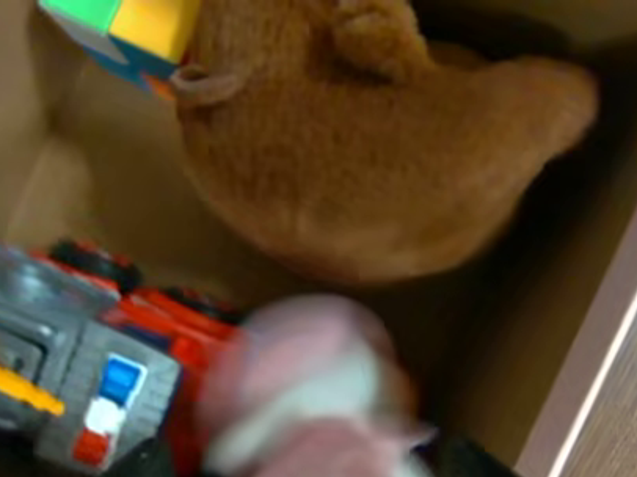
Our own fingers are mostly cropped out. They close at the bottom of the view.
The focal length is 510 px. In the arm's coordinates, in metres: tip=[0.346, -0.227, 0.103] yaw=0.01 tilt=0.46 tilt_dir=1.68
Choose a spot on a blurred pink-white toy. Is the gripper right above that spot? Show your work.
Blurred pink-white toy: pixel (309, 399)
Spot straight below the gripper: (316, 406)
Error right in the picture ≈ -0.002 m
Error up in the picture ≈ 0.002 m
Picture right, in the arm's axes = (cos(yaw), sin(yaw)) = (cos(0.01), sin(0.01)) = (1.000, 0.010)
Picture up, in the arm's axes = (-sin(yaw), cos(yaw)) = (-0.010, 1.000)
Move = error right × picture right + error up × picture up = -0.002 × (1.000, 0.010) + 0.002 × (-0.010, 1.000) = (-0.002, 0.002) m
Goal = tip + move = (0.346, -0.227) + (-0.002, 0.002) = (0.344, -0.225) m
Length of the move = √((-0.002)² + 0.002²) = 0.003 m
Lined up (within 0.02 m)? 0.003 < 0.02, so yes
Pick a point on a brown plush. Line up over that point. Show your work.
Brown plush: pixel (355, 142)
Spot straight below the gripper: (316, 406)
Error right in the picture ≈ 0.010 m
Error up in the picture ≈ 0.072 m
Picture right, in the arm's axes = (cos(yaw), sin(yaw)) = (cos(0.01), sin(0.01)) = (1.000, 0.010)
Picture up, in the arm's axes = (-sin(yaw), cos(yaw)) = (-0.010, 1.000)
Move = error right × picture right + error up × picture up = 0.010 × (1.000, 0.010) + 0.072 × (-0.010, 1.000) = (0.009, 0.072) m
Goal = tip + move = (0.346, -0.227) + (0.009, 0.072) = (0.355, -0.155) m
Length of the move = √(0.009² + 0.072²) = 0.073 m
Lined up before the move (within 0.02 m)? 0.073 ≥ 0.02, so no
